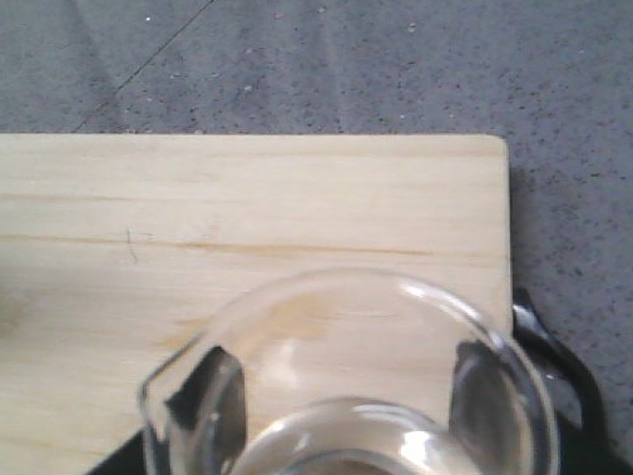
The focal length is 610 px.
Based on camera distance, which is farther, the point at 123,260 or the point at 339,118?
the point at 339,118

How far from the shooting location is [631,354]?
0.558ft

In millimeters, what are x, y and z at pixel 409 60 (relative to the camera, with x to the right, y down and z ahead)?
(52, -99, 342)

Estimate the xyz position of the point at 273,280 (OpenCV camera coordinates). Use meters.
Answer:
(-0.013, 0.013, 0.186)

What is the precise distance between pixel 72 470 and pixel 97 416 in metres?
0.014

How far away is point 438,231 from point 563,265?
45 mm

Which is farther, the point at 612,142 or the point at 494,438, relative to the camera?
the point at 612,142

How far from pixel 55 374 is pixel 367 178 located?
4.67 inches

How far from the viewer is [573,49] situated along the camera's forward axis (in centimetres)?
32.4

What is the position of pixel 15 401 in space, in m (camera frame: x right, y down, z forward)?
(-0.078, 0.043, 0.167)

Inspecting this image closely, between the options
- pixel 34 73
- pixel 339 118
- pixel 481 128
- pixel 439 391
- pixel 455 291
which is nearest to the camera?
pixel 439 391

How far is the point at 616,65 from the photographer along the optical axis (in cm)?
30.4

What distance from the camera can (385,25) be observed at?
38.6 centimetres

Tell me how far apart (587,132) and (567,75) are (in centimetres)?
5.6

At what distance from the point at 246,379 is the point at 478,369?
0.179ft

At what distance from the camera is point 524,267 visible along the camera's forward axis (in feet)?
0.664

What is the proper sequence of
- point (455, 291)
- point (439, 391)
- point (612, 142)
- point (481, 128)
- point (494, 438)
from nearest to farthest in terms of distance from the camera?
point (494, 438), point (439, 391), point (455, 291), point (612, 142), point (481, 128)

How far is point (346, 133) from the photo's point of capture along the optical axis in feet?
0.949

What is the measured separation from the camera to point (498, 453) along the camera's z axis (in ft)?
0.304

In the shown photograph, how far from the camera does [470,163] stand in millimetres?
222

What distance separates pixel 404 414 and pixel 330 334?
0.112 ft

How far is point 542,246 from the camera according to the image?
20.9cm

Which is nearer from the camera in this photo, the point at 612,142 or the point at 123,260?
the point at 123,260
